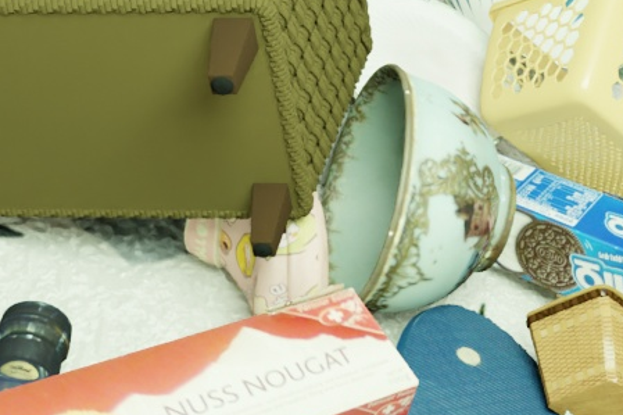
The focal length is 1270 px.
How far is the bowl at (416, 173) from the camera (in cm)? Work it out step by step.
Edge pixels: (394, 65), (394, 313)
True size ≈ 15.8 cm
Apparent size = 313 - 65 = 248 px
Distance from the camera = focal length * true size / apparent size = 1270 * 15.8 / 248 = 80.9 cm
